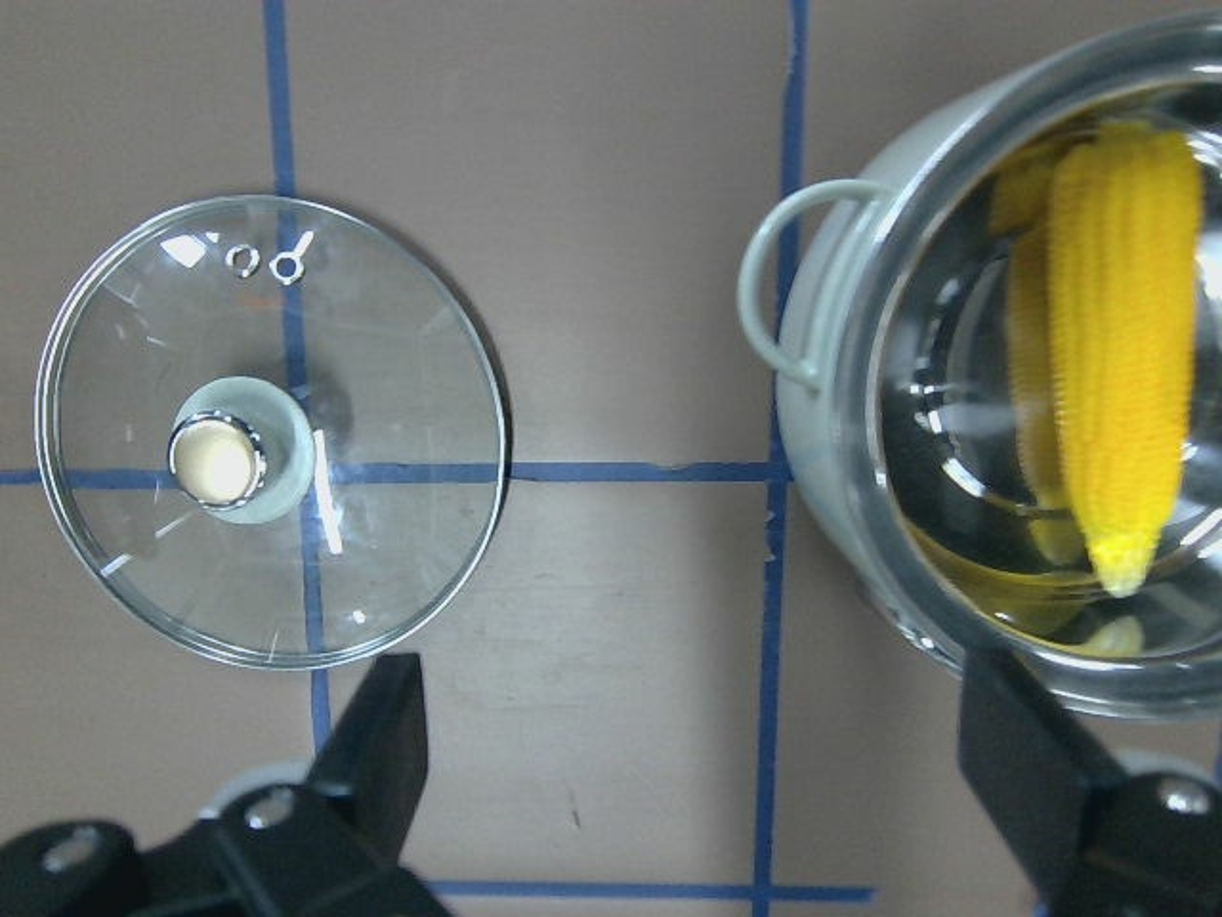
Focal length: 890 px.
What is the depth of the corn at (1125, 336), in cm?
34.8
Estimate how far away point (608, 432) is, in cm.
43.9
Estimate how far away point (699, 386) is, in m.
0.43
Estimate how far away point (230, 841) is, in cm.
9.4
